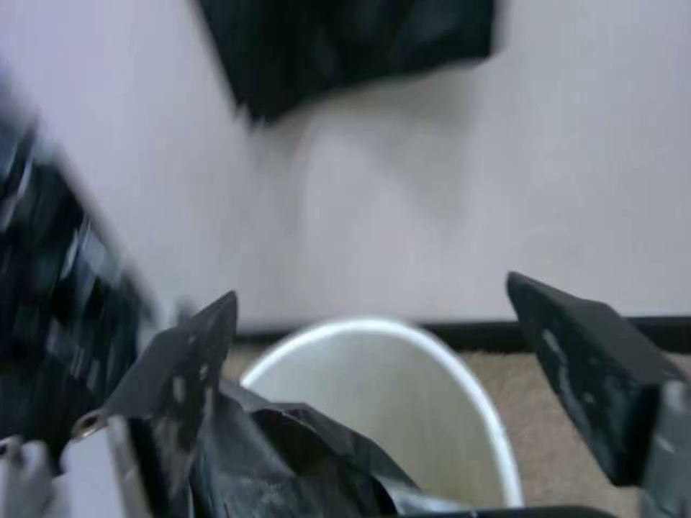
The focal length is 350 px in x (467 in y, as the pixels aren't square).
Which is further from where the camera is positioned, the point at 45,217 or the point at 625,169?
the point at 45,217

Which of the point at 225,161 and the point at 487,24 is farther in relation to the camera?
the point at 225,161

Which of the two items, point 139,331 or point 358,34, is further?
point 139,331

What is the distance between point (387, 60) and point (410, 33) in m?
0.035

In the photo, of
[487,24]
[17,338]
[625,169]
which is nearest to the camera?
[487,24]

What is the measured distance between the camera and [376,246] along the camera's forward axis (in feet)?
1.916

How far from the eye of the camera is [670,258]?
0.483m

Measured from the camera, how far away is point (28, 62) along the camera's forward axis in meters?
0.536

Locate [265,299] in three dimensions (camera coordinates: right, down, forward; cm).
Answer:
(-16.3, 5.9, 71.7)

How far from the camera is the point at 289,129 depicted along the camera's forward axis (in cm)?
50.3

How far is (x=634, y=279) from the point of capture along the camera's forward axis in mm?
513

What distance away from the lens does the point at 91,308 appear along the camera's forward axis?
72.2cm

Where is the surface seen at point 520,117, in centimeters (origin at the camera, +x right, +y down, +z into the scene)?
(21.5, -13.3, 42.8)

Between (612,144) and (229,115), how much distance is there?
506mm

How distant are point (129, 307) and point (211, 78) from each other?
47.0 cm

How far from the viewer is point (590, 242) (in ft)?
1.628

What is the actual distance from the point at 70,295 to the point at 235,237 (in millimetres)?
369

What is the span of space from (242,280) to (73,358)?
13.24 inches

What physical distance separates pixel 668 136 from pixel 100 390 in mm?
923

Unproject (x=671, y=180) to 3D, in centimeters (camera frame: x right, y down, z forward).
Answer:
(40.3, -7.5, 42.9)

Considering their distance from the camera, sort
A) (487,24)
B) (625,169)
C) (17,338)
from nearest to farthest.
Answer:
(487,24) → (625,169) → (17,338)

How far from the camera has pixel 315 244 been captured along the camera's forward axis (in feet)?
2.002

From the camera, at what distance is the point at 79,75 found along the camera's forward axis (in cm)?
52.9
